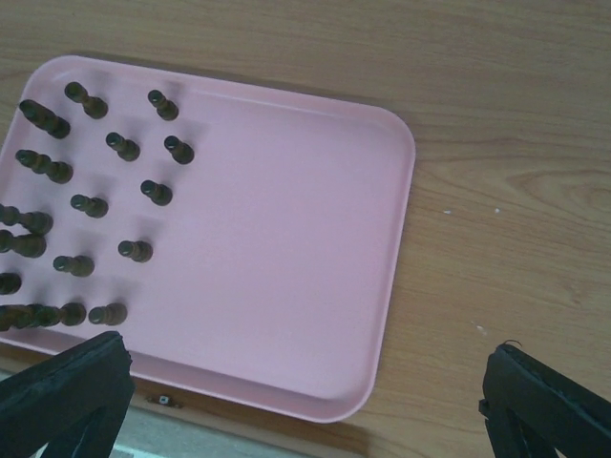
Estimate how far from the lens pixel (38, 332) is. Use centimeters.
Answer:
Around 26.5 cm.
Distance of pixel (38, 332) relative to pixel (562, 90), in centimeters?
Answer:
Looks like 42.8 cm.
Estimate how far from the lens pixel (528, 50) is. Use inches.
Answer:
About 11.4 in from the camera.
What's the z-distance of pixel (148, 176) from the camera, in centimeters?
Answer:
About 28.5 cm from the camera.
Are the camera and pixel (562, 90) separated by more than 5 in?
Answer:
Yes.
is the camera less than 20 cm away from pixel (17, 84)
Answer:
No.
